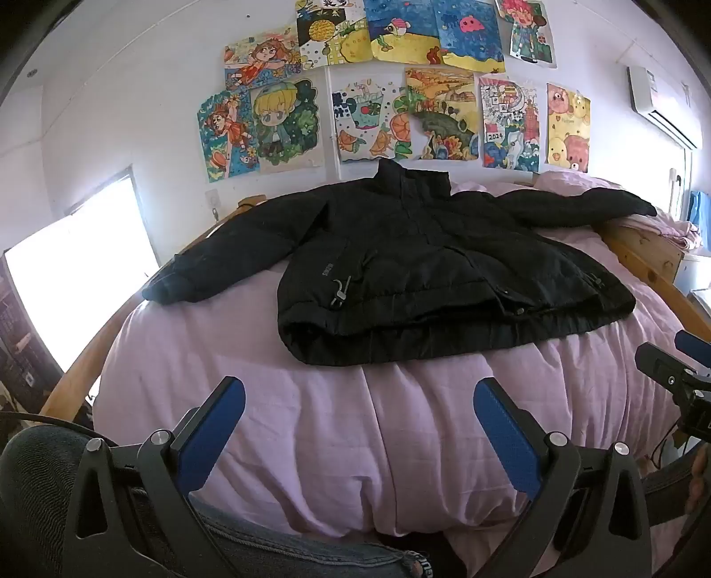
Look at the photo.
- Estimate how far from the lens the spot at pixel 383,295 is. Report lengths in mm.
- 256 mm.
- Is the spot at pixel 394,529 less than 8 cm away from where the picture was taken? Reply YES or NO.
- NO.
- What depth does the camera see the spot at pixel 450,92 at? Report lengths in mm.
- 716 mm.
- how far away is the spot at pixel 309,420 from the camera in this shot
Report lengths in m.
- 0.221 m.
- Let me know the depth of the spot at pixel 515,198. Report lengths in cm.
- 60.9 cm.
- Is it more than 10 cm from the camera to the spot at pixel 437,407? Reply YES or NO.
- YES.
